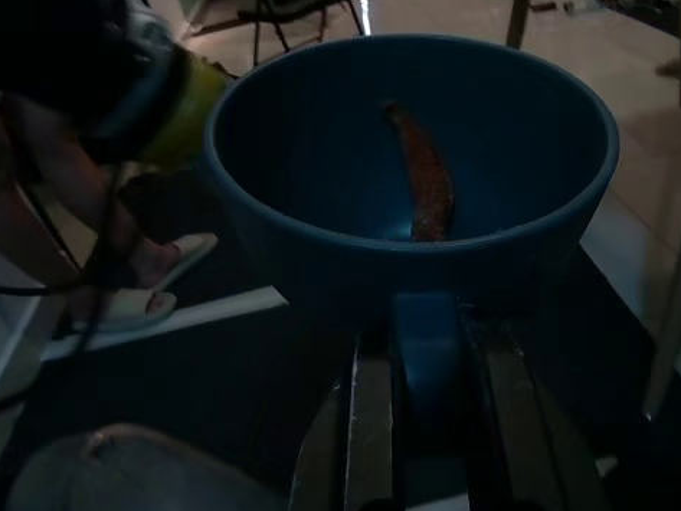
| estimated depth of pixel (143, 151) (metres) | 0.28 |
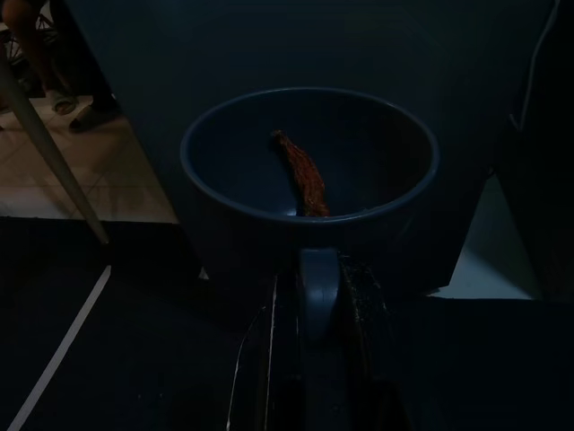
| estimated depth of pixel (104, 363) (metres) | 0.86 |
